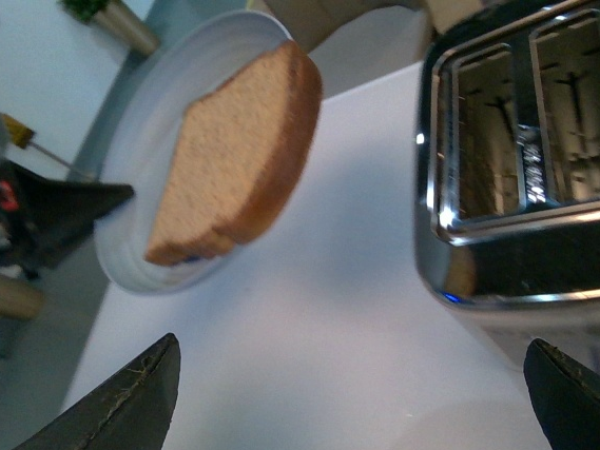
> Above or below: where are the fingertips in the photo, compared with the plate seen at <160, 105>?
below
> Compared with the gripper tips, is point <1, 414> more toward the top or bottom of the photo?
bottom
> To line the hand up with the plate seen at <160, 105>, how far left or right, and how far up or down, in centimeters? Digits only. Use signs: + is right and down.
(-13.1, -0.9)
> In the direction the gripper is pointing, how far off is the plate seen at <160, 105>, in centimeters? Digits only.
26.4
